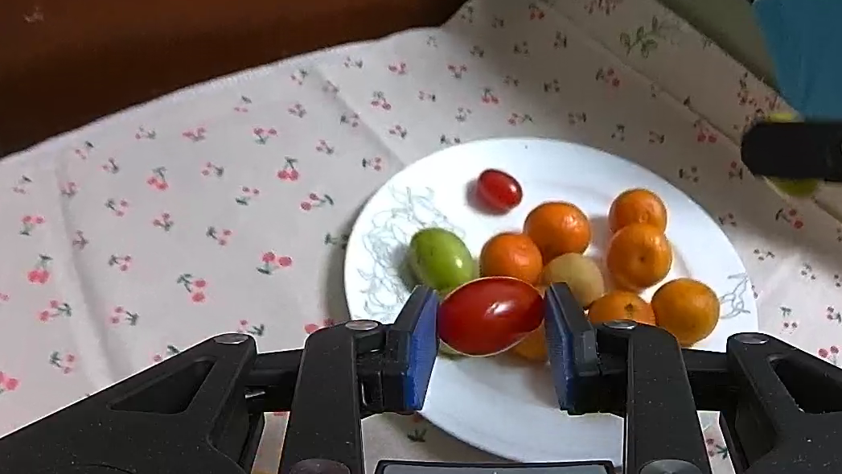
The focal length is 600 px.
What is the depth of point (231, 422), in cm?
7.5
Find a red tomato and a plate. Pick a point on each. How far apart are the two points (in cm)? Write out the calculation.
Red tomato: pixel (490, 316), depth ~ 13.9 cm
Plate: pixel (495, 436), depth ~ 21.3 cm
Difference in the image plane ~ 7.0 cm
Depth difference = 21.3 - 13.9 = 7.4 cm
Straight-line distance = sqrt(difference in the image plane**2 + depth difference**2) = sqrt(7.0**2 + 7.4**2) = 10.2 cm
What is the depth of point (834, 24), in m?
0.287
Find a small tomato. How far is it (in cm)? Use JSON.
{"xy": [499, 190], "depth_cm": 31.9}
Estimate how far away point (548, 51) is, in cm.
43.5
